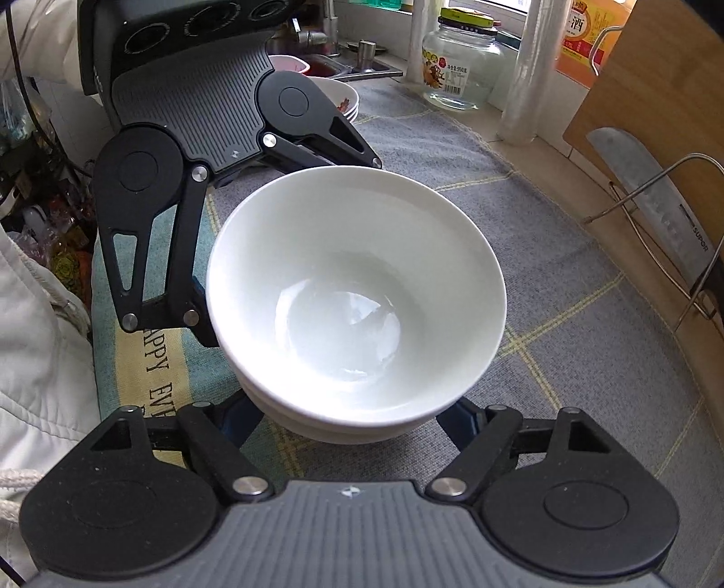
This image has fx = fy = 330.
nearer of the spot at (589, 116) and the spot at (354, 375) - The spot at (354, 375)
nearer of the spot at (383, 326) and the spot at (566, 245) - The spot at (383, 326)
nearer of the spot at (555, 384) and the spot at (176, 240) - The spot at (176, 240)
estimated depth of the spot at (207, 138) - 13 cm
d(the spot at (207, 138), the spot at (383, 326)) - 12 cm
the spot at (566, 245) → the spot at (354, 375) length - 24 cm
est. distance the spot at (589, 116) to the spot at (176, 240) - 37 cm
